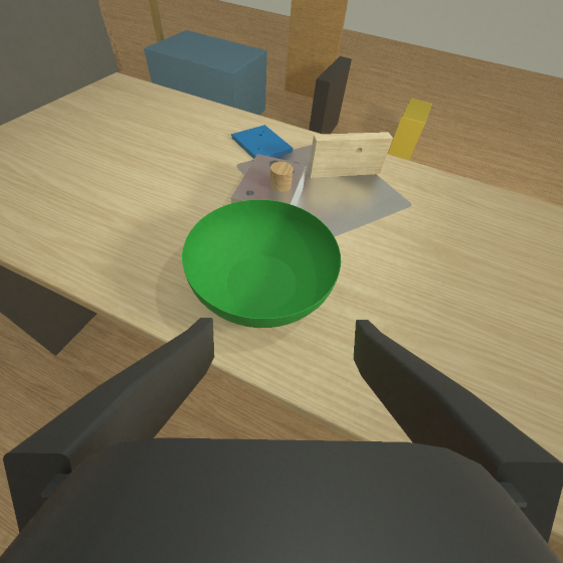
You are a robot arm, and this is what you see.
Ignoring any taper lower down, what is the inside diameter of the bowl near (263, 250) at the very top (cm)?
24.7
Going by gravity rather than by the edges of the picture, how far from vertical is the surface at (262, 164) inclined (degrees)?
89
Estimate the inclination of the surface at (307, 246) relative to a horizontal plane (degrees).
45
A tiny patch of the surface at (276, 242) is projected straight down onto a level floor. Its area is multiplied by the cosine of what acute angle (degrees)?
34
